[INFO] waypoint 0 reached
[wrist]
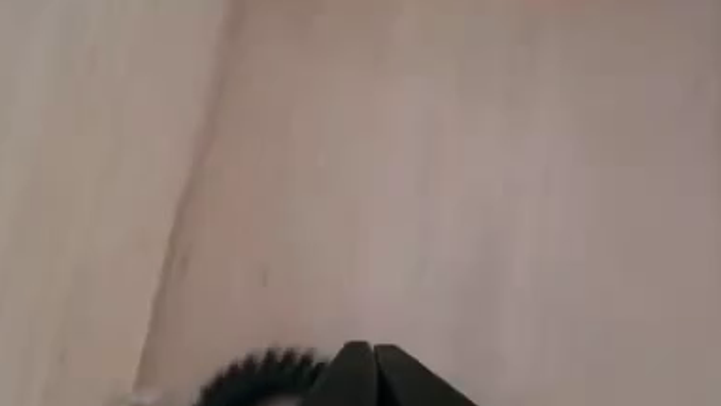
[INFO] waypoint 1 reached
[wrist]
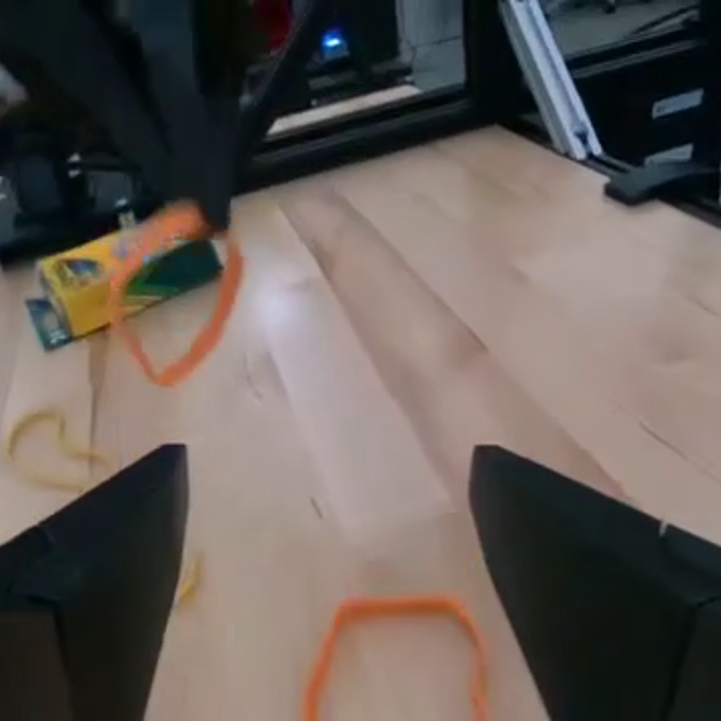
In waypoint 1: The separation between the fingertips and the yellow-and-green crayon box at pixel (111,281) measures twenty-nine centimetres.
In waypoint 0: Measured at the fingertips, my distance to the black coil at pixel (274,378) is three centimetres.
